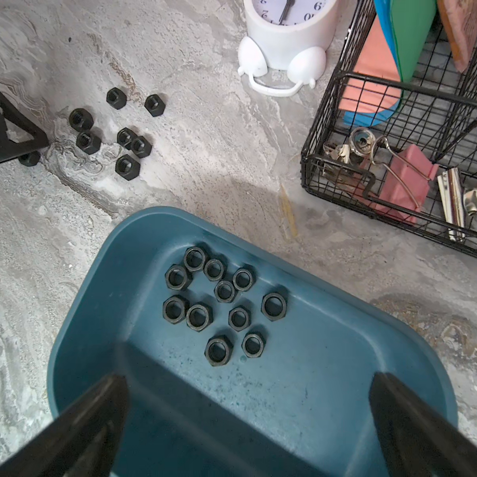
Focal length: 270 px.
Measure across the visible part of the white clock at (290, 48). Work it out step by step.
True span ~ 8.6 cm
Opposite edges: (237, 48), (327, 48)
Span in the image = 327 - 237 = 90 px
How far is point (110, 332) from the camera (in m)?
0.232
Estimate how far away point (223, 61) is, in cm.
28.4
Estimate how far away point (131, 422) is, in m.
0.209
